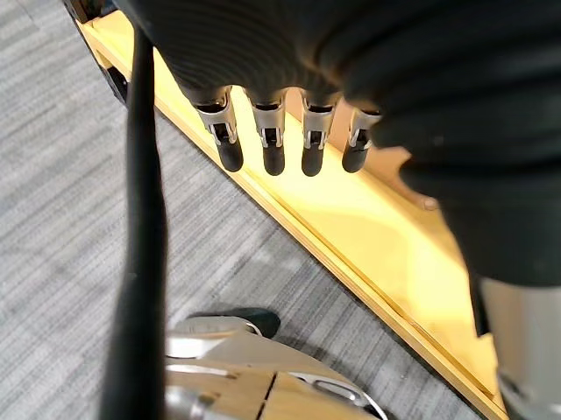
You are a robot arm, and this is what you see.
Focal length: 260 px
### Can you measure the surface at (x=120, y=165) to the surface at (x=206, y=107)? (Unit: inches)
25.7

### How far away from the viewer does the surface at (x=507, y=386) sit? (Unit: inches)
2.9

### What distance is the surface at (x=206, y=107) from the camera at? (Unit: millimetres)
108

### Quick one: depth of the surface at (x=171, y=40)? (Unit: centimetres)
6.7

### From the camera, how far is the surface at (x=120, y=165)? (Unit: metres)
0.638

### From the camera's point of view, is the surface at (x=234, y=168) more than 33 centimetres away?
no

